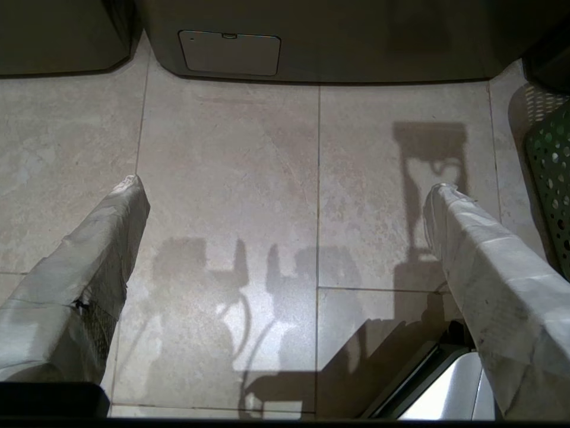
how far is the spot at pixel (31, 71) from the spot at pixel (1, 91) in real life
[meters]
It comes to 0.075 m.
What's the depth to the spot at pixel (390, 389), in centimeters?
Somewhere near 43.8 cm.
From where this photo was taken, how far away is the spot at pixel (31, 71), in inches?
I'd say 25.9 in.
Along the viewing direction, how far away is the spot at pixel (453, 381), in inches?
Close to 16.3 in.
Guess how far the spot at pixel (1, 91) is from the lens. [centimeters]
Around 66.7 cm.
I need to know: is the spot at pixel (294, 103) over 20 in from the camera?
yep
